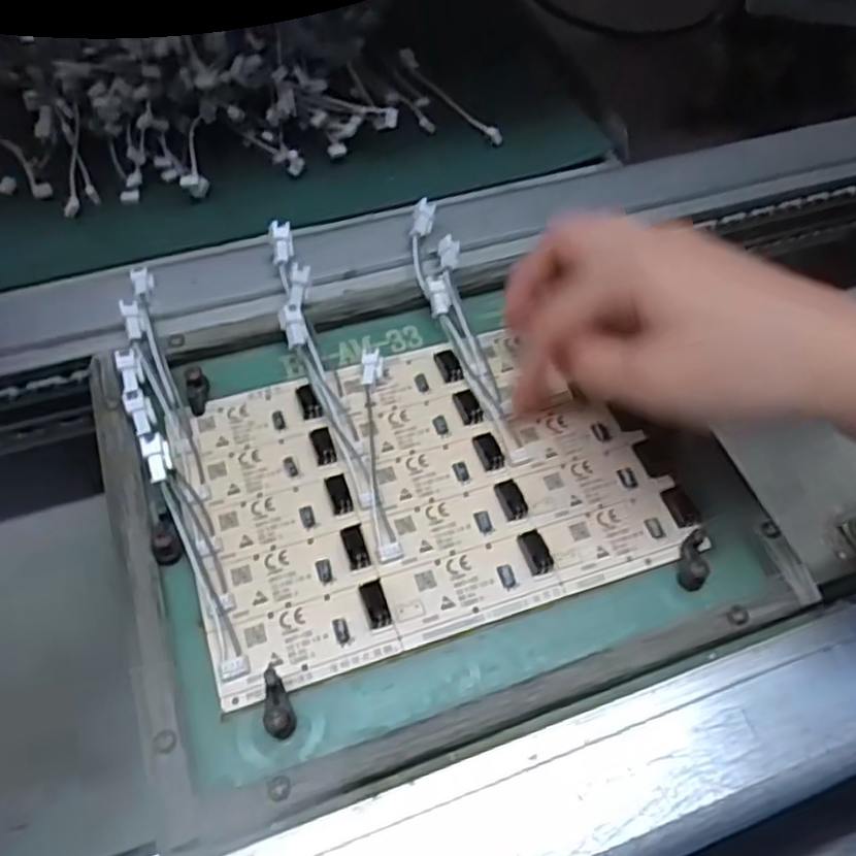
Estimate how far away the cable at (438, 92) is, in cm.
44.3
